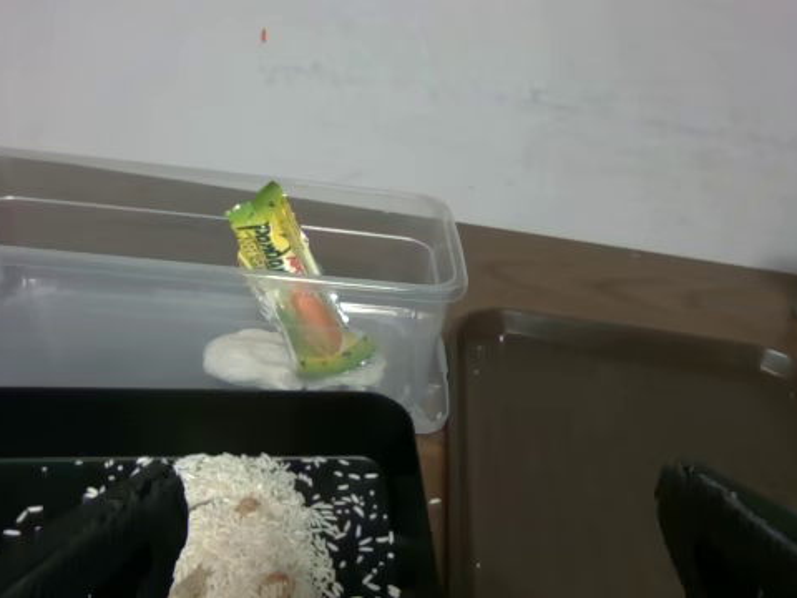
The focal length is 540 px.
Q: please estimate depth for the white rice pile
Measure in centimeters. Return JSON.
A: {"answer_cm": 25.2}
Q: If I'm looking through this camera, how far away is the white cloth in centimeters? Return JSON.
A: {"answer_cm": 31.8}
